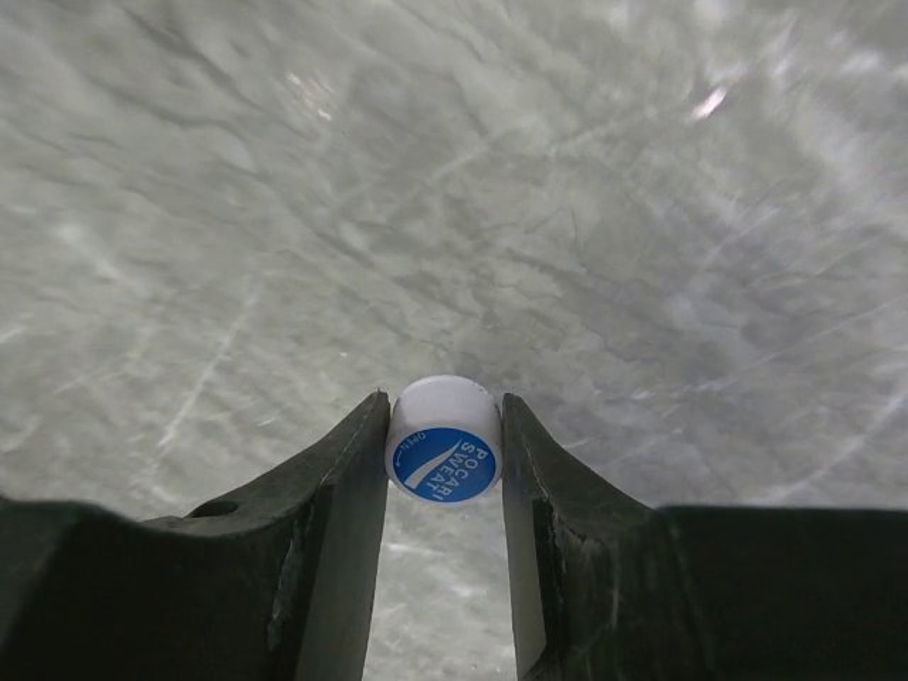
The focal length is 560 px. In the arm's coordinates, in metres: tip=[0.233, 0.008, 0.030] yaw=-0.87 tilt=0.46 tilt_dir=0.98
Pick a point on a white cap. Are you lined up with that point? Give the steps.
White cap: at (443, 450)
Where the gripper would land: (444, 406)
Error right in the image ≈ 0.004 m
Error up in the image ≈ 0.002 m
Image right, in the arm's axes = (cos(yaw), sin(yaw)) = (cos(-0.87), sin(-0.87)) = (0.645, -0.764)
Image up, in the arm's axes = (-sin(yaw), cos(yaw)) = (0.764, 0.645)
Move = error right · image right + error up · image up = 0.004 · (0.645, -0.764) + 0.002 · (0.764, 0.645) = (0.004, -0.002) m
Goal = tip + move = (0.233, 0.008) + (0.004, -0.002) = (0.237, 0.006) m
Distance to move = √(0.004² + (-0.002)²) = 0.004 m
Lined up (within 0.02 m)? 0.004 < 0.02, so yes
